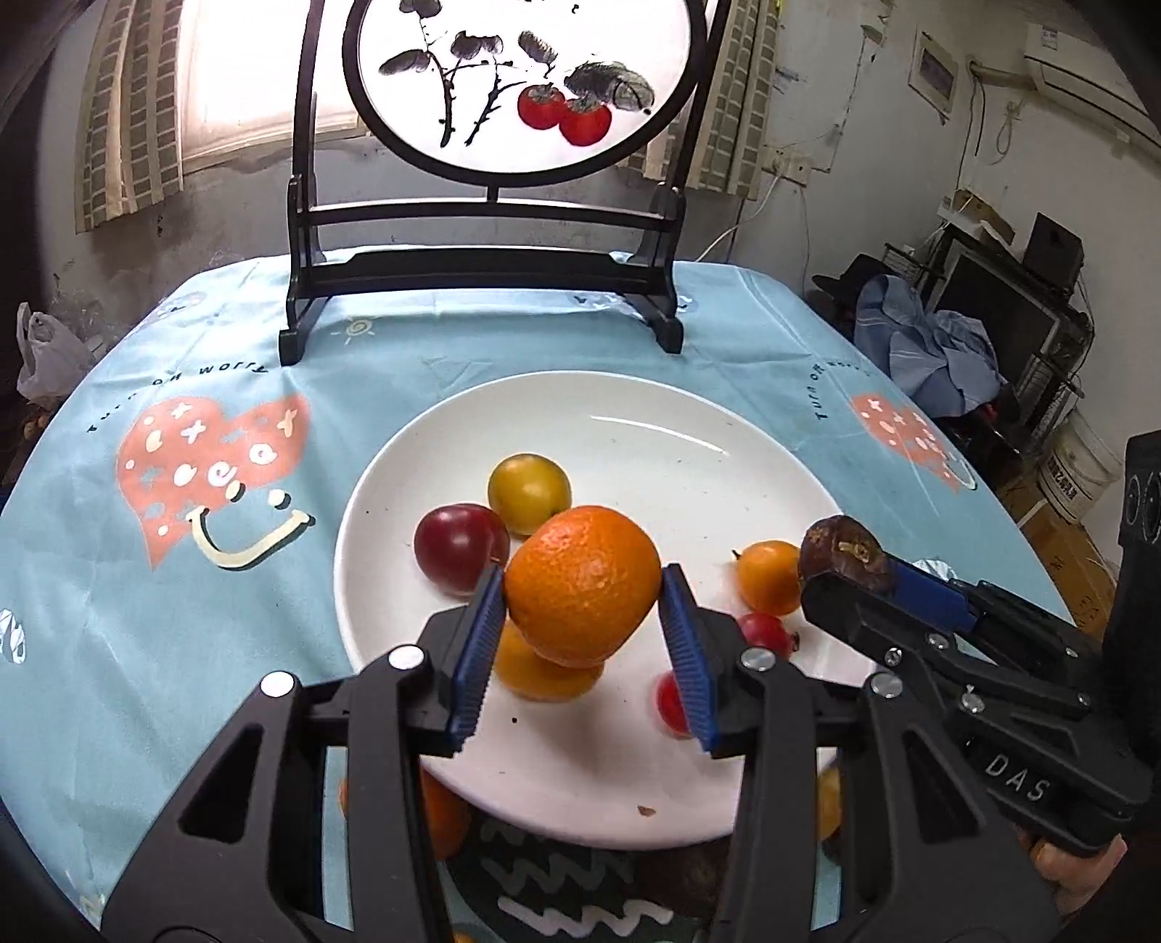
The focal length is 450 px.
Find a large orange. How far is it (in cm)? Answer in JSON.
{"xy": [582, 581], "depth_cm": 10.4}
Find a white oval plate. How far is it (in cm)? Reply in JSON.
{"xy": [590, 771], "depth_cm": 13.6}
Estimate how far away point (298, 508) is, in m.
0.202
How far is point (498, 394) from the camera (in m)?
0.255
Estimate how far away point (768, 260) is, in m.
1.084
